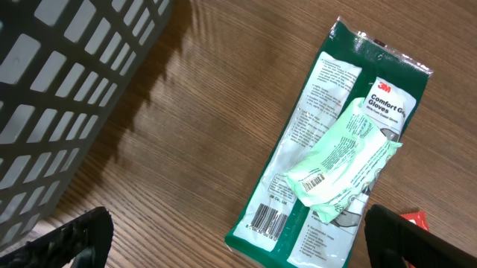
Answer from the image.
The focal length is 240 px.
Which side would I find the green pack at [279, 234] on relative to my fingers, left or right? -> Right.
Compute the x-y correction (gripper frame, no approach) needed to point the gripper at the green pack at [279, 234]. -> 45 millimetres to the right, 147 millimetres down.
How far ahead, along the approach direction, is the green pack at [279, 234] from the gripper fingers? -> 122 millimetres.
